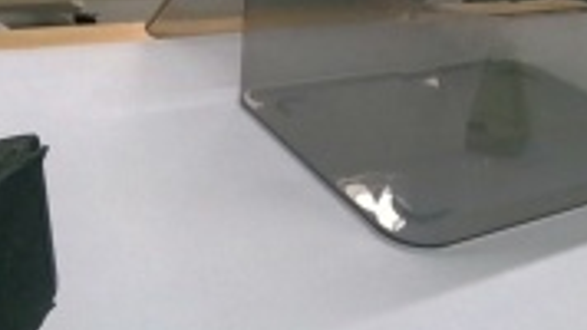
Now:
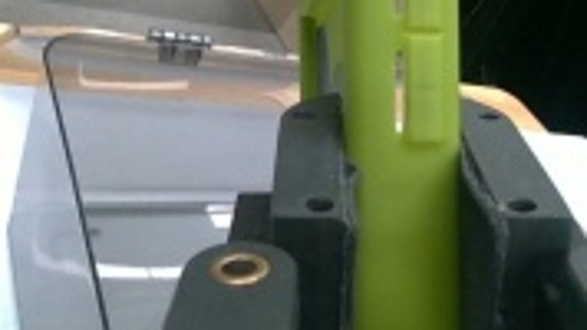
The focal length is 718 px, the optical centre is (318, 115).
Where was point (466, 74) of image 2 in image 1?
hidden
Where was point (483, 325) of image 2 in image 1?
on the gripper
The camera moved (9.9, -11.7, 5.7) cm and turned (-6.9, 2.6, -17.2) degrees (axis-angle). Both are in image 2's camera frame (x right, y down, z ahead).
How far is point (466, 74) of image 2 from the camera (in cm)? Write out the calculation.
Same point in image 1: hidden, so can't triangulate
Depth by eye ≈ 164.7 cm
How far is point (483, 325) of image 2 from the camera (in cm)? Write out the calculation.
Same point in image 1: it moves with the camera, so can't triangulate
Depth by eye ≈ 8.3 cm
